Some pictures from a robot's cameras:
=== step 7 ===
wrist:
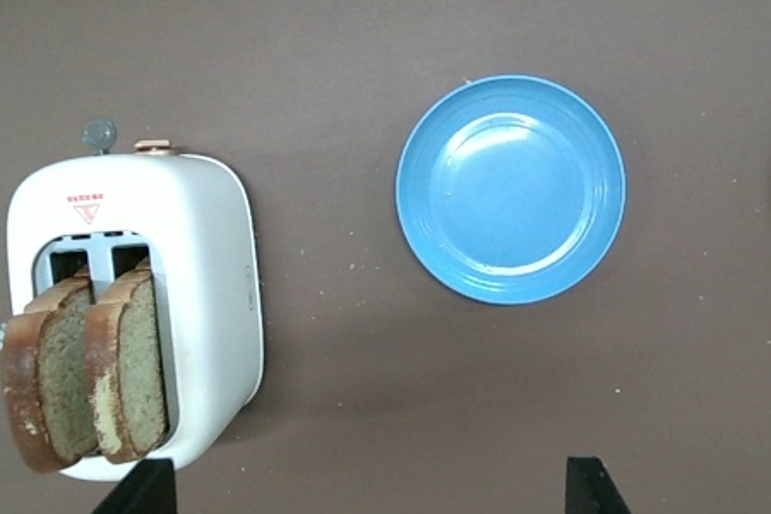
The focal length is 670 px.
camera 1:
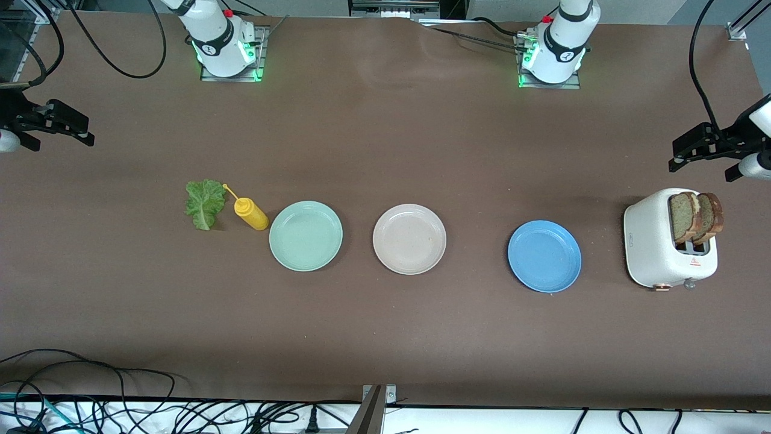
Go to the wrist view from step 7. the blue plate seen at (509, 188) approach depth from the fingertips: 433 millimeters.
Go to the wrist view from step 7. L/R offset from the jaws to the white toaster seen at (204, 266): Left by 134 millimeters.
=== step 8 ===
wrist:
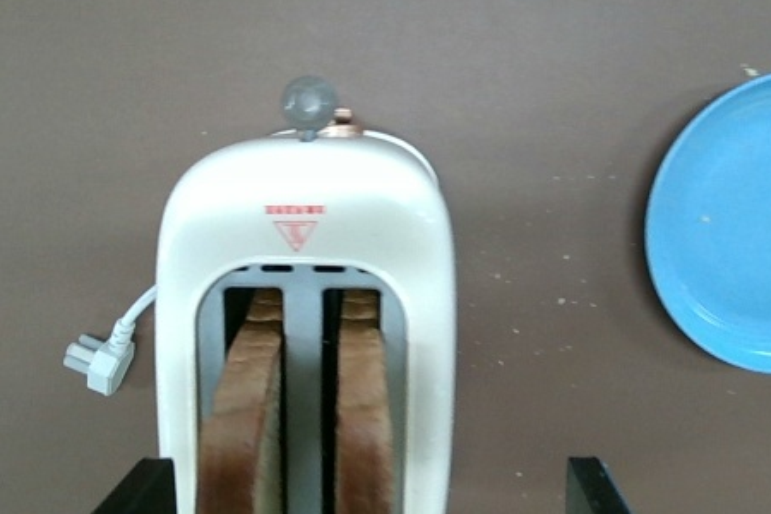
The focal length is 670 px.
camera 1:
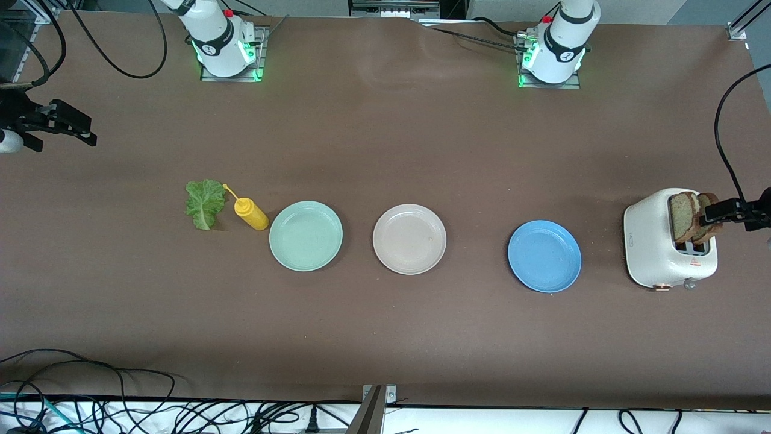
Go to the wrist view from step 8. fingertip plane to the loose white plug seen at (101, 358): 245 millimeters.
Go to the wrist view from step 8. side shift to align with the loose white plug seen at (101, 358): Left by 186 millimeters.
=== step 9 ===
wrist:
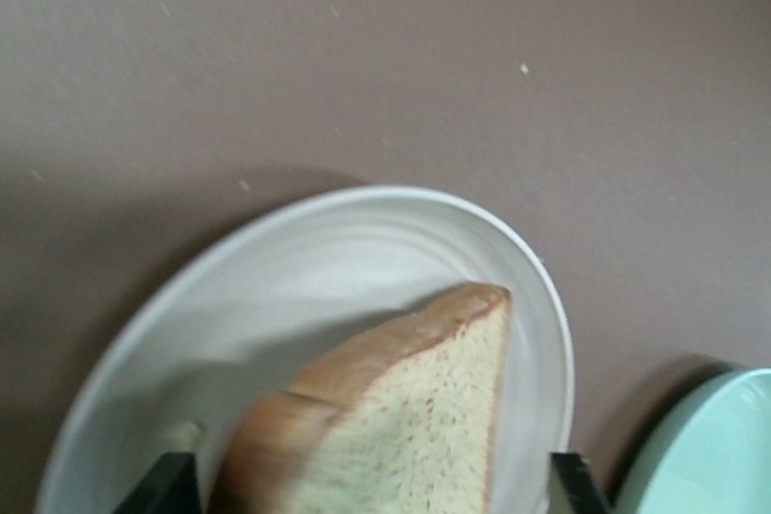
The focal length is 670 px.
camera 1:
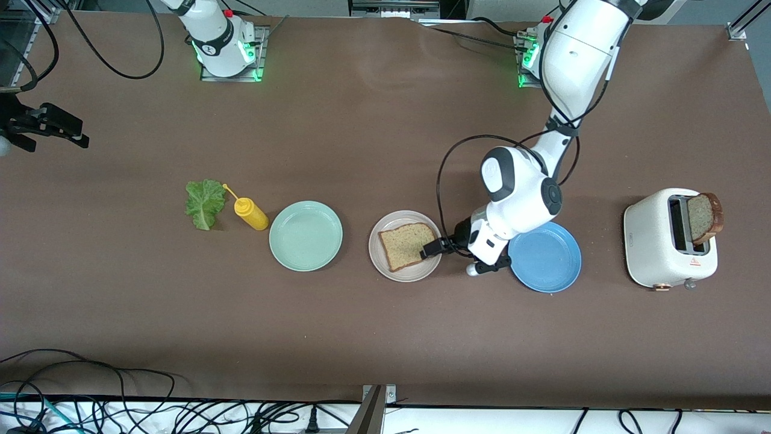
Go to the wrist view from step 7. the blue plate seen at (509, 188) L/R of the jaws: Right.
